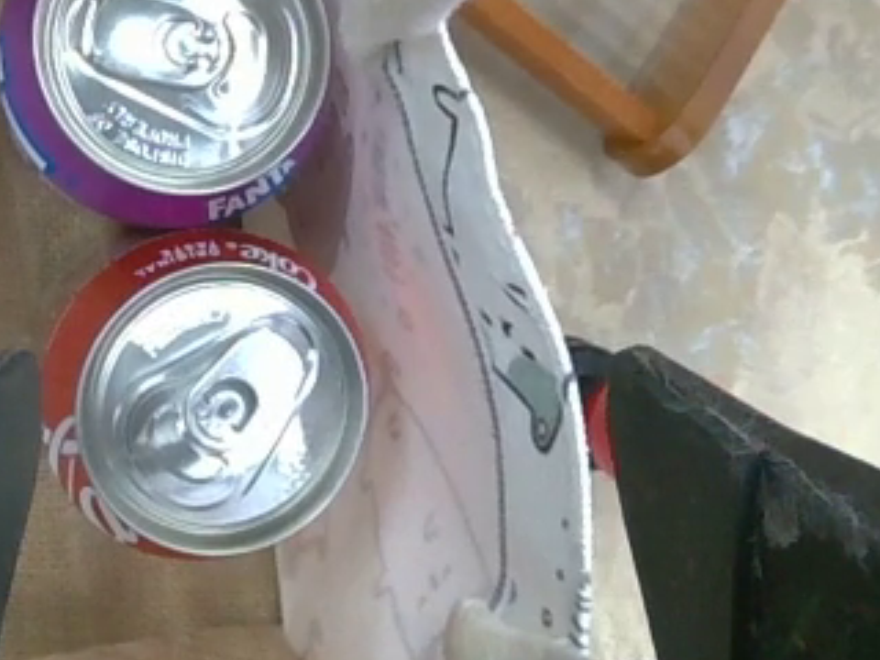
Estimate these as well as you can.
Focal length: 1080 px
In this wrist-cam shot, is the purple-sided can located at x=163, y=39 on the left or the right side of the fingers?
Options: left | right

left

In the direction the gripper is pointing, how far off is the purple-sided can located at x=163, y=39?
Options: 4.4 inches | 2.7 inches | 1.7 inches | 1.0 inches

2.7 inches

